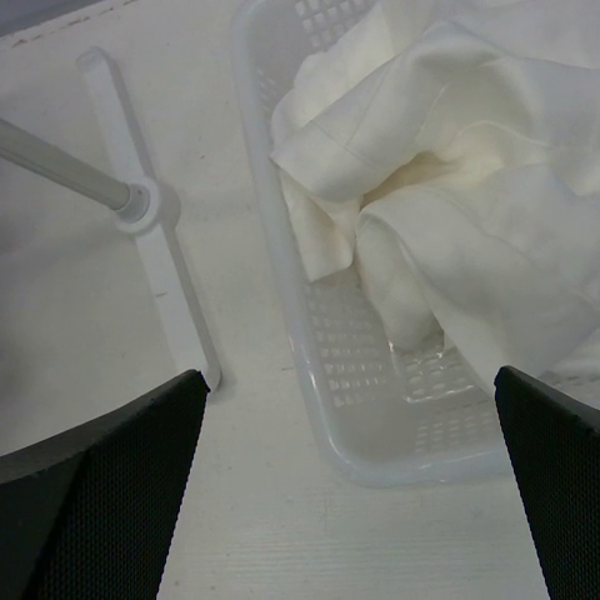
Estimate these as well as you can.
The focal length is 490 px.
**What about the white cloth at column 458, row 146, within 90 mm of the jaw tips?**
No

**How far forward of the tool tip is the basket at column 396, row 418, along the tool axis? (in mm)**
77 mm

